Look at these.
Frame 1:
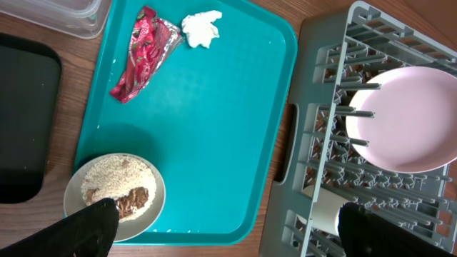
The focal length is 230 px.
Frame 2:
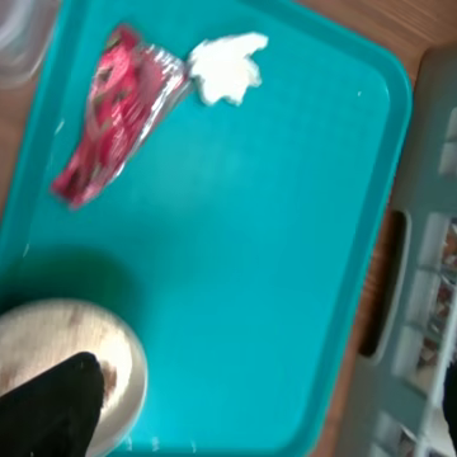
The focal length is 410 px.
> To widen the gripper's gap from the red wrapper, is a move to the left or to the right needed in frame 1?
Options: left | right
right
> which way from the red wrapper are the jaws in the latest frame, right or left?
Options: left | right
right
